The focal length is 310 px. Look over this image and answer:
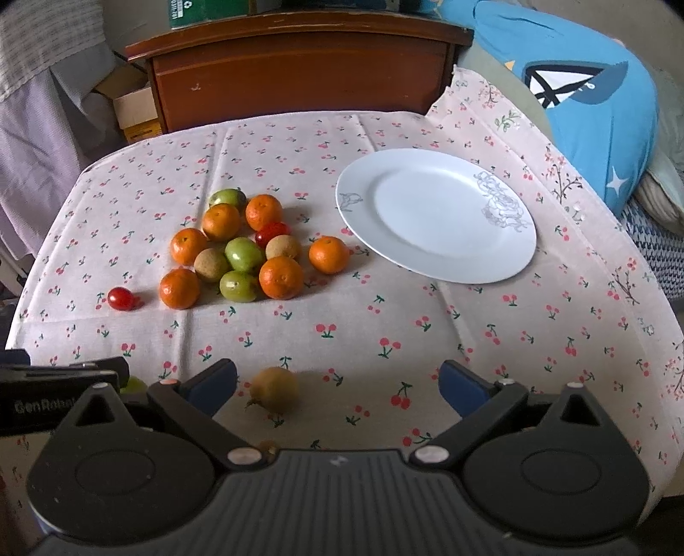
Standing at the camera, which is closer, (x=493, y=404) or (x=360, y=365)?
(x=493, y=404)

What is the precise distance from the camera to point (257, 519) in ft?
0.13

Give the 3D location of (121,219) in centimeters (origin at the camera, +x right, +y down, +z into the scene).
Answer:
(-24.1, -7.6, 29.0)

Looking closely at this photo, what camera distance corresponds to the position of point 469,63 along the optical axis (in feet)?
1.15

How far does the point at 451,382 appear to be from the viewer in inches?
4.61

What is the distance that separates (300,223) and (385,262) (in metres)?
0.09

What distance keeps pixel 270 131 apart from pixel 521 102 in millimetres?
324

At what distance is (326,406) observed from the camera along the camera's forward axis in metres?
0.18

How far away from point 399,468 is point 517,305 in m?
0.23

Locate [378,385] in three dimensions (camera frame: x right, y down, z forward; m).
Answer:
(0.025, 0.062, 0.193)

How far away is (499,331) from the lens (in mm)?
218

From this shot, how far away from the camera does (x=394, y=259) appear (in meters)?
0.24

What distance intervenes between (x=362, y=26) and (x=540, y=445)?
0.46m

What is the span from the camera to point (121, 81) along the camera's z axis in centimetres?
47.7

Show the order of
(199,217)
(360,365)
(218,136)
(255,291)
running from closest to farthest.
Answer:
(360,365)
(255,291)
(199,217)
(218,136)

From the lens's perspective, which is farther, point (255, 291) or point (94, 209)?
point (94, 209)

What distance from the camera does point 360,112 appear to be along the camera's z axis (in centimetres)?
42.8

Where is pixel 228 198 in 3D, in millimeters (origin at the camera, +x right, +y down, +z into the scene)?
(-101, -82, 273)

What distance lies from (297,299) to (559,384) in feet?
0.69

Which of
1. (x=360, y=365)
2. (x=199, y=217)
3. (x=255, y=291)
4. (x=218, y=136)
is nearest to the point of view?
(x=360, y=365)

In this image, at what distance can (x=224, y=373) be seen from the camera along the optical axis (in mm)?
119

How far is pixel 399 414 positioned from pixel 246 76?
0.45 metres
